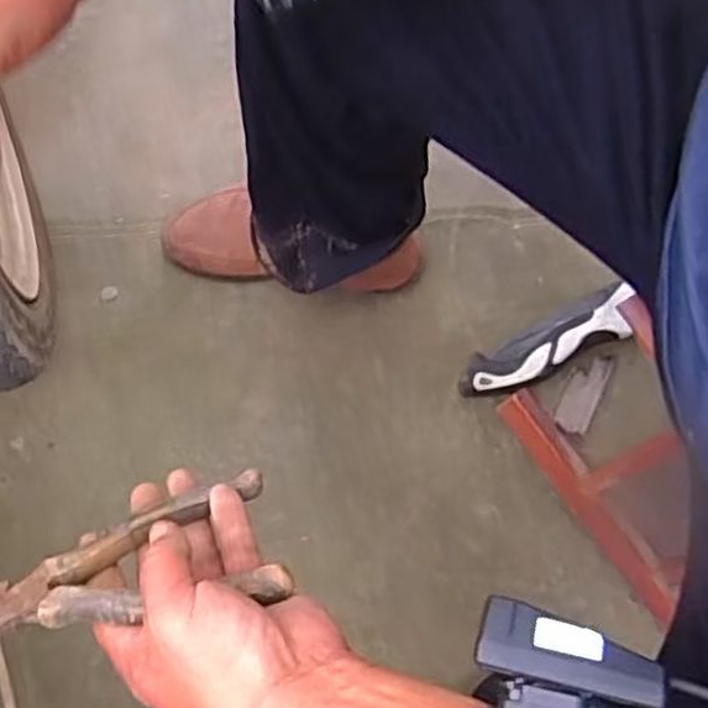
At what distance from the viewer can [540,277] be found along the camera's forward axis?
862 millimetres

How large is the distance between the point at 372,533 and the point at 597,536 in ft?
0.705

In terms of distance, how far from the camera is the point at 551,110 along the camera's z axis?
0.420 meters

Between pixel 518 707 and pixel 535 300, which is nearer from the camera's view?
pixel 518 707

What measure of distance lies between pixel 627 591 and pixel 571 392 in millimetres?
194

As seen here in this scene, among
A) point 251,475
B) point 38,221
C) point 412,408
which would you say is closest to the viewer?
point 251,475

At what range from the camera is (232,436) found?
0.778 meters

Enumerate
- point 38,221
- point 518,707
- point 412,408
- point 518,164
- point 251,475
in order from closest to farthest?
1. point 518,707
2. point 251,475
3. point 518,164
4. point 38,221
5. point 412,408

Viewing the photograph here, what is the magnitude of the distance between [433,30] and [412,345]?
46.5 centimetres

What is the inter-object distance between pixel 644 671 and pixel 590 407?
52.6 centimetres

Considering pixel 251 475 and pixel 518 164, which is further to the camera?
pixel 518 164

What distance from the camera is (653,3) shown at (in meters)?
0.396

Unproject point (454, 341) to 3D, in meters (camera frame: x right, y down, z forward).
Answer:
(0.099, -0.011, 0.844)

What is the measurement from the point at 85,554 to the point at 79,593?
0.077ft

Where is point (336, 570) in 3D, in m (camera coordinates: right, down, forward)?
(-0.017, 0.203, 0.758)

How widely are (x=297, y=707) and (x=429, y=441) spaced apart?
1.664 ft

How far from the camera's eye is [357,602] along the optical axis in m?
0.751

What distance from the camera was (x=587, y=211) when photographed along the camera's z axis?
467mm

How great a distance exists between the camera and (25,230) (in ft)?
2.350

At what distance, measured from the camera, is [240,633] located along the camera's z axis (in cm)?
32.2

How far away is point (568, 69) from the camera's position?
16.05 inches

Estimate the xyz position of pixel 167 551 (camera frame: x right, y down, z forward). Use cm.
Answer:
(-8.4, 9.0, 35.7)
